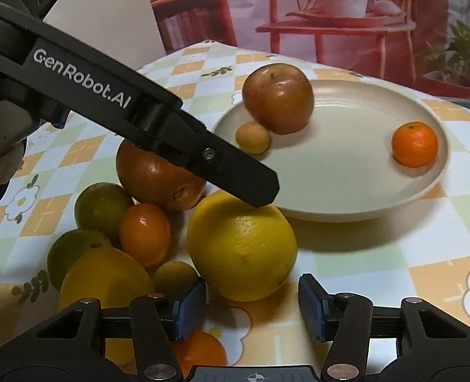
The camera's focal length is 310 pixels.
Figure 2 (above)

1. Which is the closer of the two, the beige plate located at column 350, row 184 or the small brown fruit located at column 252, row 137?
The beige plate.
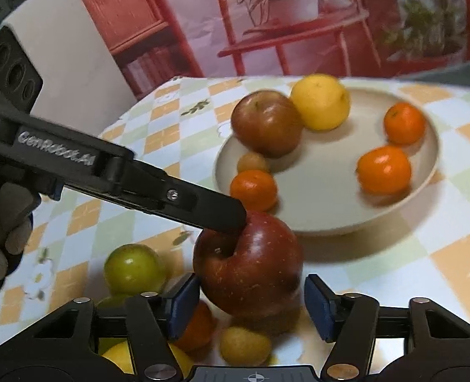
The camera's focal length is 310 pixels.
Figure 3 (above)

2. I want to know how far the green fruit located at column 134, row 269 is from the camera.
About 20.4 cm.
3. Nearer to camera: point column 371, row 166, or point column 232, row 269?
Point column 232, row 269.
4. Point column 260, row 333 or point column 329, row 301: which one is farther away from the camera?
Point column 260, row 333.
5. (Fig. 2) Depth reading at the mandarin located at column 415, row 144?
About 19.9 cm.
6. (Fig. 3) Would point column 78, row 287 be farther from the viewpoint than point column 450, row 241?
Yes.
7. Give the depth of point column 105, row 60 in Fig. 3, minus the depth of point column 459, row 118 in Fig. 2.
79.0 cm.
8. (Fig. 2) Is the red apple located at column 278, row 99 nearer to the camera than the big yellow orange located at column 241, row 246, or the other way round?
The big yellow orange.
